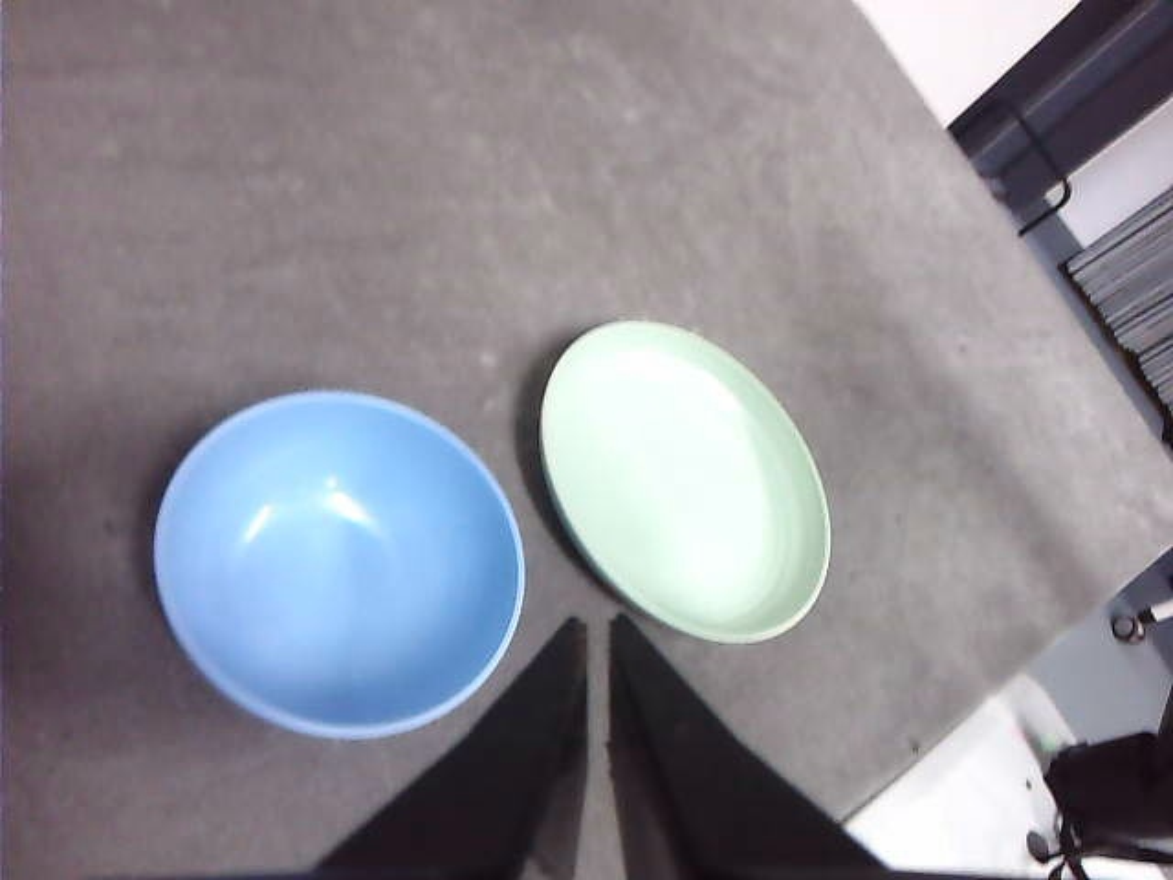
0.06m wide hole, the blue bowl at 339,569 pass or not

no

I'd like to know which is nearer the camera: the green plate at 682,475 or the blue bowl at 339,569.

blue bowl

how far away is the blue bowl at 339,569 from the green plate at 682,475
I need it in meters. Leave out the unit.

0.212

